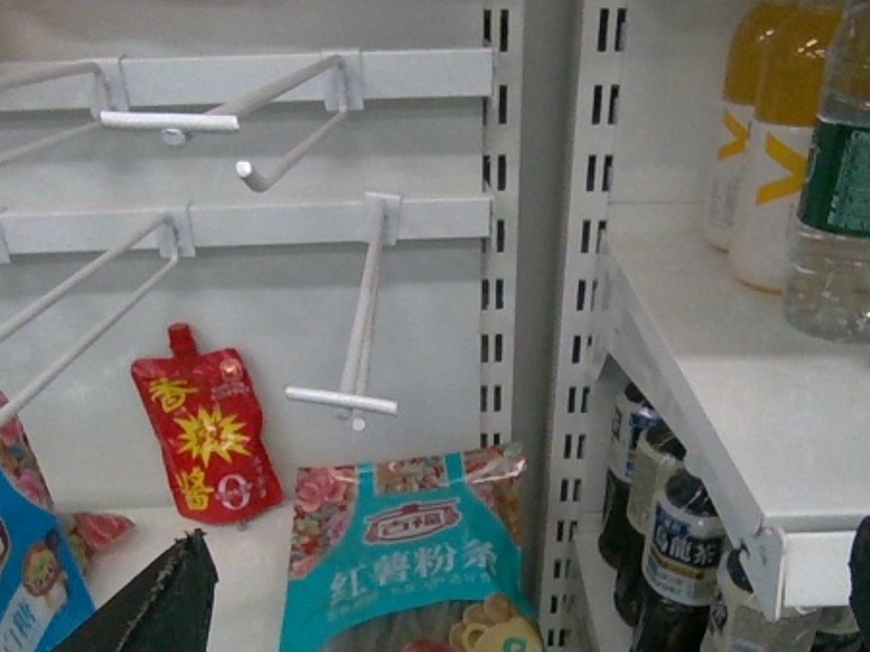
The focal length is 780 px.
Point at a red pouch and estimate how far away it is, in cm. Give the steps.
Location: (197, 396)
Opposite edges: (159, 439), (258, 406)
Apparent span = √((258 - 159)² + (439 - 406)²) = 104 px
Actual span ≈ 8.5 cm
Distance = focal length × actual span / apparent span = 780 × 8.5 / 104 = 63.8 cm
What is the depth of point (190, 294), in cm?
59.1
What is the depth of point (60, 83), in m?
0.489
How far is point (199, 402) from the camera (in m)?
0.626
